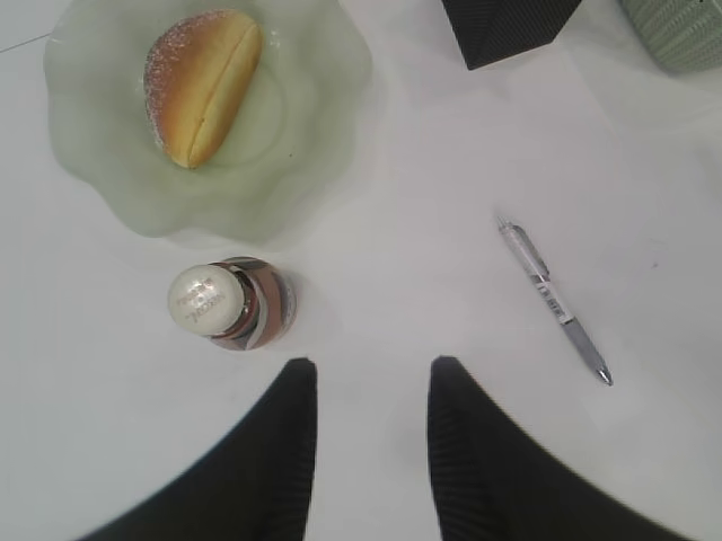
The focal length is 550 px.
The side offset from the fingertips to the bottle at (237,301) works out to 2.4 inches left.
Relative to the camera, the bottle at (237,301) sits at a depth of 10.0 inches.
